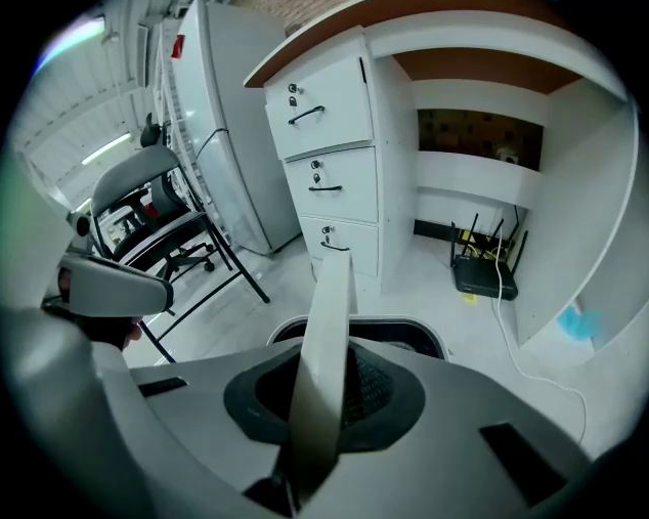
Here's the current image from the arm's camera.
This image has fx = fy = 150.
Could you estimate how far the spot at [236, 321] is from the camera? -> 0.555 m
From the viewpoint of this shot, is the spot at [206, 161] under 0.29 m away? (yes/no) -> no
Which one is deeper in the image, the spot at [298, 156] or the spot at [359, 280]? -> the spot at [359, 280]
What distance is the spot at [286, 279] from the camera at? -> 0.706 m
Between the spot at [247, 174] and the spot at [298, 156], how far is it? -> 0.388 m
